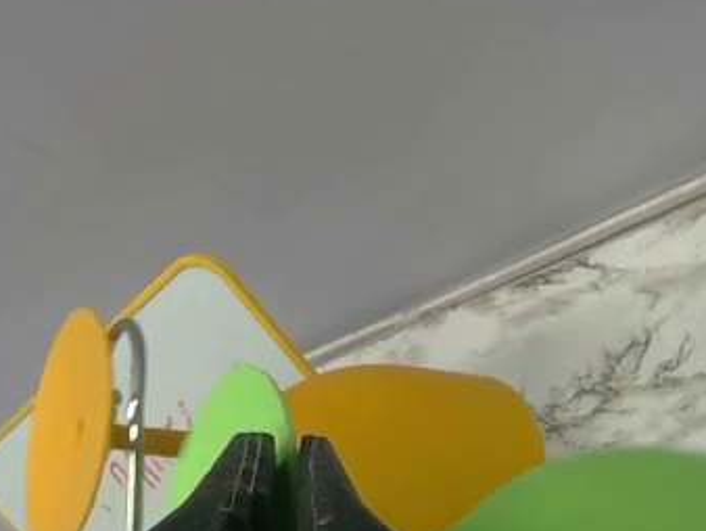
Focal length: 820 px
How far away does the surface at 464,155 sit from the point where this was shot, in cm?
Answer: 50.4 cm
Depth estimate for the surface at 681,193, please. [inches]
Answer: 20.5 in
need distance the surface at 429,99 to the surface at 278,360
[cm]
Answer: 16.6 cm
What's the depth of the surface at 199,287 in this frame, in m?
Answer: 0.456 m
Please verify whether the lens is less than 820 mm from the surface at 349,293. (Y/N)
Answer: Y
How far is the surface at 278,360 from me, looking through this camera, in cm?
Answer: 45.7 cm
